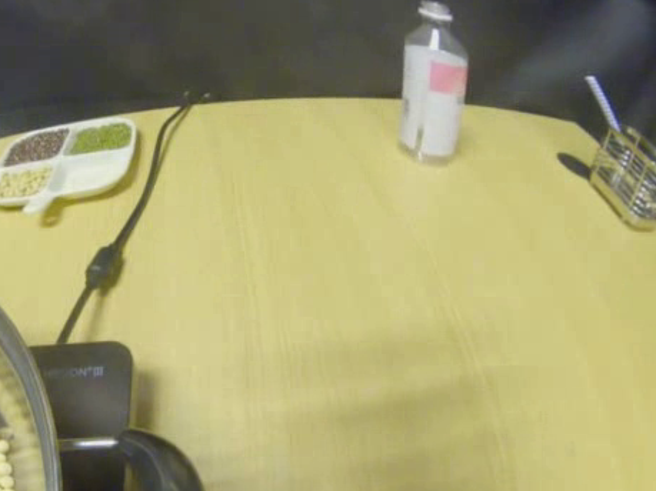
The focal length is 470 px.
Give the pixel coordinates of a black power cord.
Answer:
(106, 267)

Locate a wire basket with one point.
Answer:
(633, 174)

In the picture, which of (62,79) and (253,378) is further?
(62,79)

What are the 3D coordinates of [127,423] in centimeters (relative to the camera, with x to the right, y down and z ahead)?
(-8.8, 9.3, 18.0)

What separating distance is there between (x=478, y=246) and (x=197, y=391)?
27.8 cm

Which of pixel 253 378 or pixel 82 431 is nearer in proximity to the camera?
pixel 82 431

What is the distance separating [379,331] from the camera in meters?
0.311

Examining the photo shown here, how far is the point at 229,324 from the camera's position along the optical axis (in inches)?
11.73

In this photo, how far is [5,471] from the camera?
5.65 inches

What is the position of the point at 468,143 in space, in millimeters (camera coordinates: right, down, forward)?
(188, -146, 552)

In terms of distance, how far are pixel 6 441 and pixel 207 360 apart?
0.459ft

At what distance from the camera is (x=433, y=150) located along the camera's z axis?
0.475m

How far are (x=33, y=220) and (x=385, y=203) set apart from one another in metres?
0.326

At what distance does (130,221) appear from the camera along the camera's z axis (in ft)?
1.204

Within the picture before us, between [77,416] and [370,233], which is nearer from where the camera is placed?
[77,416]

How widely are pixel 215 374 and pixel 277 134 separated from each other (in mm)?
336

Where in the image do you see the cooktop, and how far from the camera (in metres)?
(86, 374), 0.198 metres

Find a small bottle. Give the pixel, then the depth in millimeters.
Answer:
(432,82), 419 millimeters

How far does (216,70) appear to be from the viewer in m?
0.556

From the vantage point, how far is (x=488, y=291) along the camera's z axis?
0.358m

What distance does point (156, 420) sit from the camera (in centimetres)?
23.6
